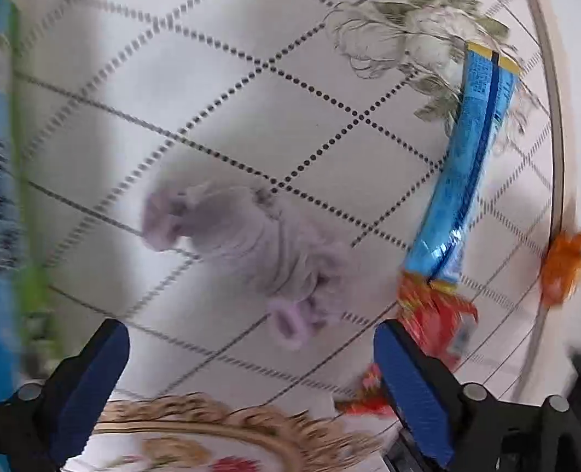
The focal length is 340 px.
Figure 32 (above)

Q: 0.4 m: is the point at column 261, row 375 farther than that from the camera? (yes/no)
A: No.
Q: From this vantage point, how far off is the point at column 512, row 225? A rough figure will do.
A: 0.22 m.
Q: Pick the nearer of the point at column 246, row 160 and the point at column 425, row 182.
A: The point at column 246, row 160.
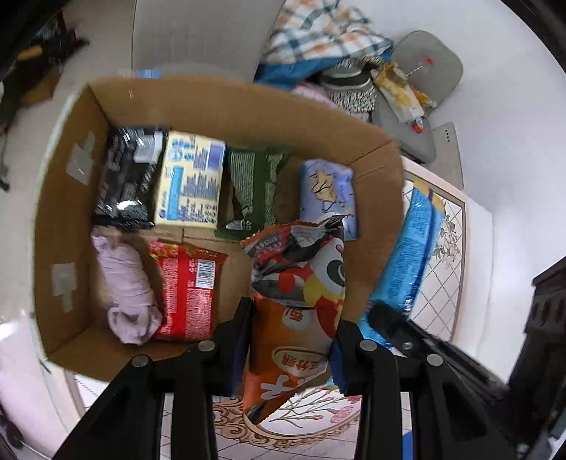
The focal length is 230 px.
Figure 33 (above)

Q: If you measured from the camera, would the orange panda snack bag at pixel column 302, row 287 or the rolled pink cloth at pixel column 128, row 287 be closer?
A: The orange panda snack bag.
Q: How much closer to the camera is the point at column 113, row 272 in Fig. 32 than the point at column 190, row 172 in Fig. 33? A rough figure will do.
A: 0.03 m.
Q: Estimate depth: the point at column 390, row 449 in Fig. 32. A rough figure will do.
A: 0.25 m.
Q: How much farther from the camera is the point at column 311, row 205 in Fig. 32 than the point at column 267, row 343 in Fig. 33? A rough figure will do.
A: 0.09 m.
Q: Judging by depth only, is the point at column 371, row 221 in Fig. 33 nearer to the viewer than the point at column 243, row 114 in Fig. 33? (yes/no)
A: No.
